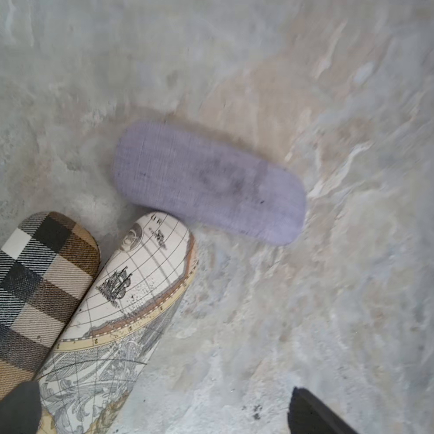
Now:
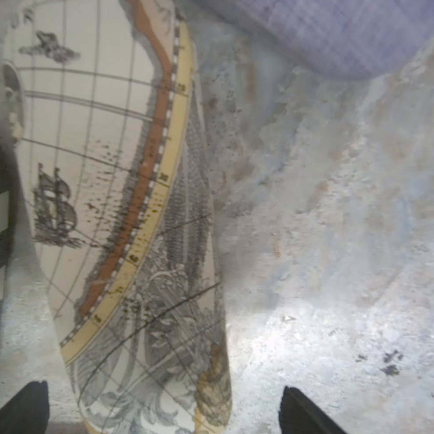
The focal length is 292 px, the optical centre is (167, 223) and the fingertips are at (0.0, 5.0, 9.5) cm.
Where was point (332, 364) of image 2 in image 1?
[231, 410]
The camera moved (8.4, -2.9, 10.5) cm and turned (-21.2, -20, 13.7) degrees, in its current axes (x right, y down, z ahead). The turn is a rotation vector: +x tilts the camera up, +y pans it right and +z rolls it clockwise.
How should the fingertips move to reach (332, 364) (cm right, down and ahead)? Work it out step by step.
Same point in image 1: (231, 410)
Lens distortion: small, but non-square pixels can throw off triangulation
Estimated depth: about 12.5 cm
Right of the camera: about 7.1 cm
Down from the camera: about 5.6 cm
Offset = (right, down, depth) - fingertips = (7.1, 5.6, 12.5) - (0.0, 5.0, 9.5) = (7.1, 0.6, 3.0) cm
Would the fingertips close on that exact spot? no
